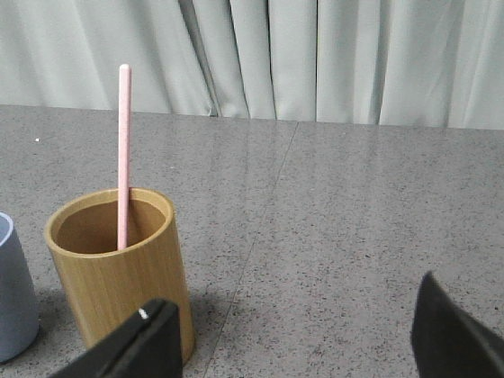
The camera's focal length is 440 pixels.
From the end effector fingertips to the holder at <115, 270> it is 7.5 inches.
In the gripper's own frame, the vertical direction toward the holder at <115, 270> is down.
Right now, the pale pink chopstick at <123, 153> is 9.4 inches from the gripper tips.
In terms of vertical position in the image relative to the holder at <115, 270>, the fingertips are further down.
